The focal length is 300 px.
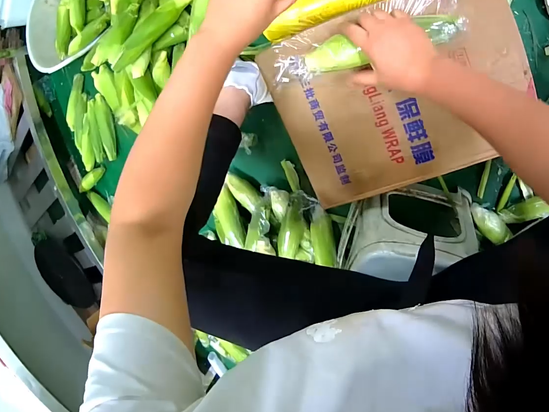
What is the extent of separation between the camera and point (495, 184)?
579 millimetres

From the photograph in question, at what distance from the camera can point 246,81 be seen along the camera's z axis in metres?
0.586

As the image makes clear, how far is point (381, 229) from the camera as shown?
496 millimetres

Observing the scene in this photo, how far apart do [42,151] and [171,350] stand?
3.683 ft

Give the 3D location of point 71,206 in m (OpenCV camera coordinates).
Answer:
(-0.790, 0.029, 0.980)

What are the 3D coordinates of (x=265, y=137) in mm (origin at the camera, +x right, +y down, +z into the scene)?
(-23, -169, 736)

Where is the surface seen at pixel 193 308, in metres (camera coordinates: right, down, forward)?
(-0.113, 0.142, 0.388)

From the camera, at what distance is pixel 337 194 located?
52.5 cm

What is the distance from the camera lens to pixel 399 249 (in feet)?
1.472

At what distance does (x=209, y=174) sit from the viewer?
0.521 m

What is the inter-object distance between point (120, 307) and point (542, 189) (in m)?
0.397

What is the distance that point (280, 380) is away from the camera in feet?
0.635

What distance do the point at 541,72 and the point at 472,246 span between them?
0.448 m

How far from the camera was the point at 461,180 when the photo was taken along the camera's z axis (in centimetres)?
59.9

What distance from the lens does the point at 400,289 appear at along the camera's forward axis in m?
0.356
